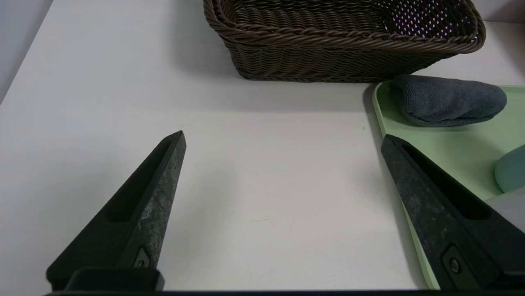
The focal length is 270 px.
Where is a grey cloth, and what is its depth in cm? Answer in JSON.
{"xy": [447, 100], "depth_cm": 29.8}
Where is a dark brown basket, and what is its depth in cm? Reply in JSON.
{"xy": [340, 54], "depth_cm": 28.0}
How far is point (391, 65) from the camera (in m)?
0.314
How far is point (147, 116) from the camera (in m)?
0.300
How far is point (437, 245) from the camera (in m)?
0.087
